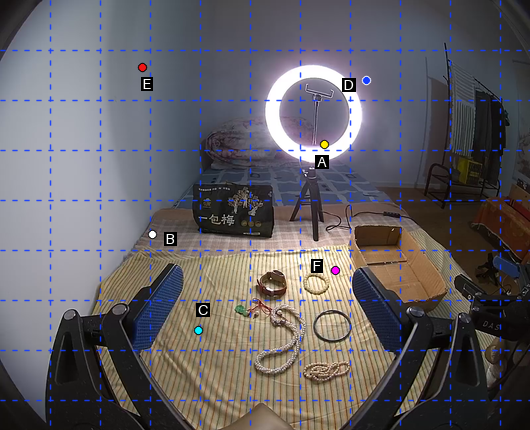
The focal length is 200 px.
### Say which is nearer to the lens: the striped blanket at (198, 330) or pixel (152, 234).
The striped blanket at (198, 330) is the nearer one.

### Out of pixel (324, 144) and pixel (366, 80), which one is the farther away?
Pixel (366, 80).

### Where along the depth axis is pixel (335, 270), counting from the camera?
Its depth is about 44.4 cm.

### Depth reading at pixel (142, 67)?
The depth is 48.1 cm.

